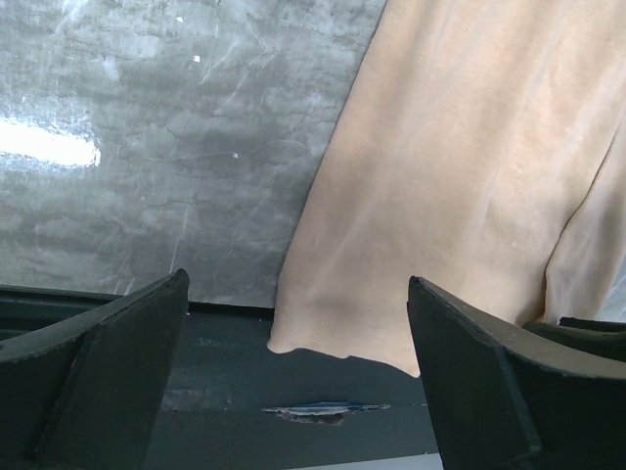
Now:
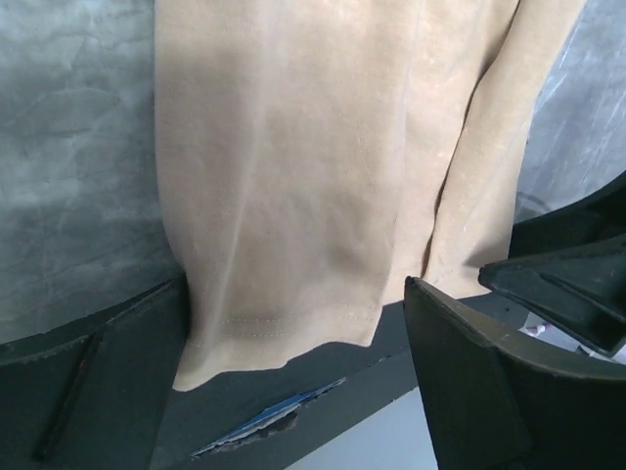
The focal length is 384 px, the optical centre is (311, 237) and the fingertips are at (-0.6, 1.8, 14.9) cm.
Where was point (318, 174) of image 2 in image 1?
[412, 228]
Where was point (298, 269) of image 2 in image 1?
[377, 291]
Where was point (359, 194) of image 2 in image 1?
[440, 251]
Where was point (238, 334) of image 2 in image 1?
[319, 319]
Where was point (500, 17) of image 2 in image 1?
[586, 151]
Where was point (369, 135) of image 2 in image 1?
[456, 211]
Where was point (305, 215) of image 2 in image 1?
[394, 254]
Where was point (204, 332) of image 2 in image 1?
[297, 302]
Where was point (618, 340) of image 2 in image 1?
out of view
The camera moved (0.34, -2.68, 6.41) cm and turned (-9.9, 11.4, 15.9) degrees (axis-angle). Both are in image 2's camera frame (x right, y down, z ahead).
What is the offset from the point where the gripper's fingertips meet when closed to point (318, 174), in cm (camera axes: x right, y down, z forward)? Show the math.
Same point in image 1: (412, 228)
Lens distortion: small
Without the rotation = (412, 228) rotated by (9.9, -11.4, -15.9) degrees = (320, 146)
Disparity in y = 146 − 174 = -28 px
Pixels from centre = 146 − 237 = -91 px
Depth = (focal length × move down − pixels from centre × move ahead) / disparity = (384 × (-2.68) − (-91) × 6.41) / (-28) = (-1029.12 − (-583.31)) / (-28) = -445.81 / (-28) = 15.9 cm
Right of the camera = (x − centre x) × depth / focal length = (318 − 311) × 15.9 / 384 = 0.3 cm
Down from the camera = (y − centre y) × depth / focal length = (174 − 237) × 15.9 / 384 = -2.6 cm
From the fingertips = (right, down, depth) − fingertips = (0.3, -2.6, 15.9) − (-0.6, 1.8, 14.9) = (0.9, -4.4, 1.0) cm
Between the fingers? no
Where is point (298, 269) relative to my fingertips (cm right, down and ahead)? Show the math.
Same point in image 1: (377, 291)
Lens distortion: small
Without the rotation = (377, 291) rotated by (9.9, -11.4, -15.9) degrees = (303, 215)
Disparity in y = 215 − 269 = -54 px
Pixels from centre = 215 − 237 = -22 px
Depth = (focal length × move down − pixels from centre × move ahead) / disparity = (384 × (-2.68) − (-22) × 6.41) / (-54) = (-1029.12 − (-141.02)) / (-54) = -888.1 / (-54) = 16.4 cm
Right of the camera = (x − centre x) × depth / focal length = (298 − 311) × 16.4 / 384 = -0.6 cm
Down from the camera = (y − centre y) × depth / focal length = (269 − 237) × 16.4 / 384 = 1.4 cm
From the fingertips = (right, down, depth) − fingertips = (-0.6, 1.4, 16.4) − (-0.6, 1.8, 14.9) = (0.0, -0.4, 1.5) cm
Between the fingers? maybe
